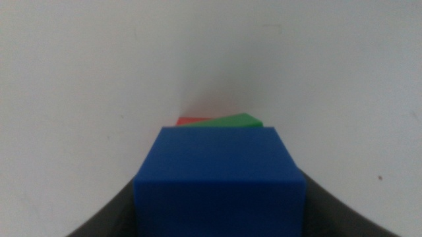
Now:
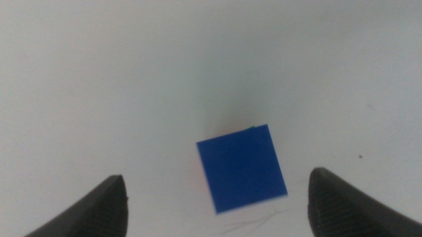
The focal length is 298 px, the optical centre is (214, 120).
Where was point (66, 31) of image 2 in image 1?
out of view
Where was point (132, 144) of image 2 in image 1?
[73, 74]
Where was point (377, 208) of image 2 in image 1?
on the gripper
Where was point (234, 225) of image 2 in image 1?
hidden
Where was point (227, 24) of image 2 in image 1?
out of view
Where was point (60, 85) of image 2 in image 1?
out of view
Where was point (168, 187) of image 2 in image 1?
[112, 144]
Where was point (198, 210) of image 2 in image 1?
hidden
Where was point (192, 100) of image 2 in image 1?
[172, 33]
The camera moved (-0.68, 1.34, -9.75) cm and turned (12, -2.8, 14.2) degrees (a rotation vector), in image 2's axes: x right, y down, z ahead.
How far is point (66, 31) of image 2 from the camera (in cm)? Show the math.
In image 1: out of view, so can't triangulate
Depth by eye ≈ 35.6 cm
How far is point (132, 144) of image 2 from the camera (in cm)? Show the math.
In image 1: (73, 74)
Lens distortion: small
Corrected for the turn = (73, 74) rotated by (-12, 2.8, -14.2) degrees = (91, 170)
Disparity in x = 91 − 132 = -41 px
Pixels from centre = 91 − 214 = -123 px
Depth = (focal length × move right − pixels from centre × move ahead) ÷ disparity = (298 × (-0.68) − (-123) × (-9.75)) ÷ (-41) = (-202.64 − 1199.25) ÷ (-41) = -1401.89 ÷ (-41) = 34.2 cm
